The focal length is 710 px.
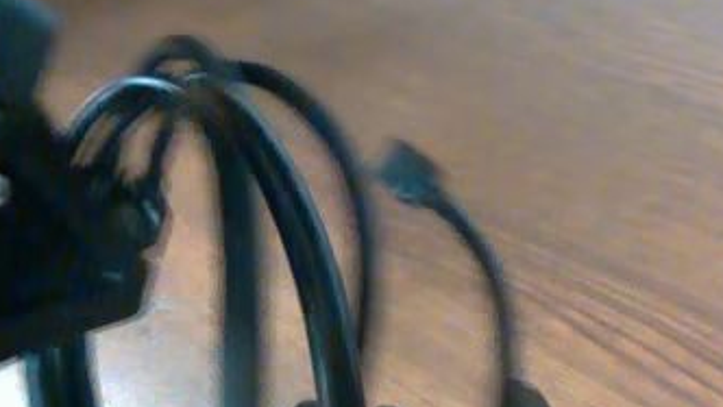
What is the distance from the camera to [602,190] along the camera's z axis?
0.397 m

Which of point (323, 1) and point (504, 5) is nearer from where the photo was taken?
point (504, 5)

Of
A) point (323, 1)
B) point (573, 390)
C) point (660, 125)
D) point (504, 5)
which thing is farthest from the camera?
point (323, 1)

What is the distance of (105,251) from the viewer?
0.156m

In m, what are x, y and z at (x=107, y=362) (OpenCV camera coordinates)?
(-0.150, 0.094, 0.421)

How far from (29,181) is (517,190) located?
31.7 centimetres

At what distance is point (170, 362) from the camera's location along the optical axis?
1.344 feet

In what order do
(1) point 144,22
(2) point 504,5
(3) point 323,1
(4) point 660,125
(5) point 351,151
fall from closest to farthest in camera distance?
(4) point 660,125 → (5) point 351,151 → (2) point 504,5 → (3) point 323,1 → (1) point 144,22

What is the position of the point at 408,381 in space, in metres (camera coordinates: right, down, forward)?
(0.024, 0.091, 0.366)

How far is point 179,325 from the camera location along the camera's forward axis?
0.422m

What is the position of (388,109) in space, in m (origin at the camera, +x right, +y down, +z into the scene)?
(0.018, -0.063, 0.472)

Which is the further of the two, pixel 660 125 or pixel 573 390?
pixel 660 125

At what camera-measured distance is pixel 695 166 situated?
0.390 metres

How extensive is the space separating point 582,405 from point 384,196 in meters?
0.166

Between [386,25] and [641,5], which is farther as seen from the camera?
[386,25]

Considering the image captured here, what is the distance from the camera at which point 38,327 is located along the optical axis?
141 millimetres

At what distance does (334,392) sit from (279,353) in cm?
31.4

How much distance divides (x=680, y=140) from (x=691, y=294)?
3.79 inches

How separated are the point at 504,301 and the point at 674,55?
0.639ft

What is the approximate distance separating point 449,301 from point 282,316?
0.317ft

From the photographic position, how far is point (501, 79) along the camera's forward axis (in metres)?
0.461

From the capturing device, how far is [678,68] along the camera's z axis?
16.83 inches

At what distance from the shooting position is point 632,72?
0.436 meters
